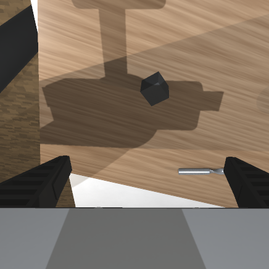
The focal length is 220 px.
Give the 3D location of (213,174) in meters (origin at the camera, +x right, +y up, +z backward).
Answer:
(0.144, -0.073, -0.394)

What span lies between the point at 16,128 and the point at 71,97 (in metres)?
1.157

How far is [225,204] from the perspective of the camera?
466 millimetres

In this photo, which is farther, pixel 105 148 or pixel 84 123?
pixel 105 148

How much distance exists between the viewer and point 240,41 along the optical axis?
22.4cm

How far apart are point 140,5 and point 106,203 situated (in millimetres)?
414

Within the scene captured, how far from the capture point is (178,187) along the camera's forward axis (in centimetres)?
43.7

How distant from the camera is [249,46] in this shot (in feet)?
0.743

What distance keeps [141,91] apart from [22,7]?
0.819m

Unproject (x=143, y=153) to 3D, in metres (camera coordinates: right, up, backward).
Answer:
(0.016, -0.032, -0.370)

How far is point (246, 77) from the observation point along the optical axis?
0.826 ft

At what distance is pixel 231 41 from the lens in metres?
0.225

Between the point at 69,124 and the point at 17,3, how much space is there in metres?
0.737

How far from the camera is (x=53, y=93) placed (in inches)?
11.84

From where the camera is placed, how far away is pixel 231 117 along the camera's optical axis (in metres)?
0.297

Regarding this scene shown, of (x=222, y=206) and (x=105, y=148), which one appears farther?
(x=222, y=206)

